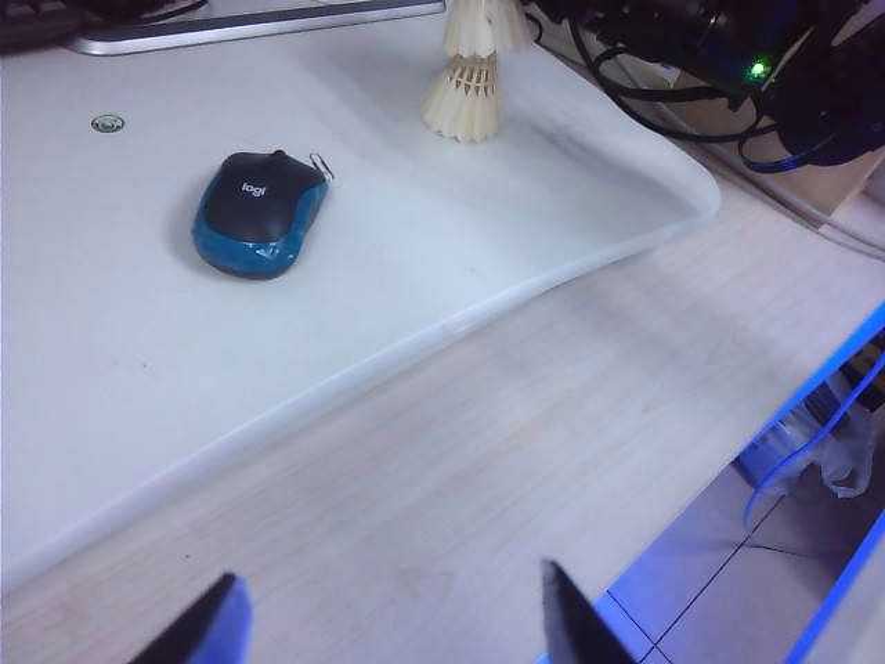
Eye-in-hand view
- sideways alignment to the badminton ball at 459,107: 9 millimetres right
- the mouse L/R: Left
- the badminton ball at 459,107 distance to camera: 443 millimetres
